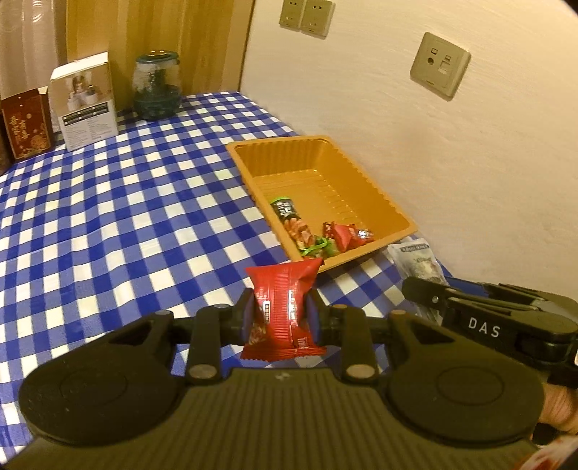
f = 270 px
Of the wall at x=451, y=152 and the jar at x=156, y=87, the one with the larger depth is the jar.
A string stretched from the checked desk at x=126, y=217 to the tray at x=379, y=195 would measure 40.6 cm.
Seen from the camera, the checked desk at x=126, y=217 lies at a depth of 36.9 cm.
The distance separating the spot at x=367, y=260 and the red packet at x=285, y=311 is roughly 28.8 cm.
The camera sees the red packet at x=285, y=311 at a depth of 14.0 cm.
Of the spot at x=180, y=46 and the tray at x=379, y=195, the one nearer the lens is the tray at x=379, y=195.
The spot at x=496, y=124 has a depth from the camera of 27.5 cm.
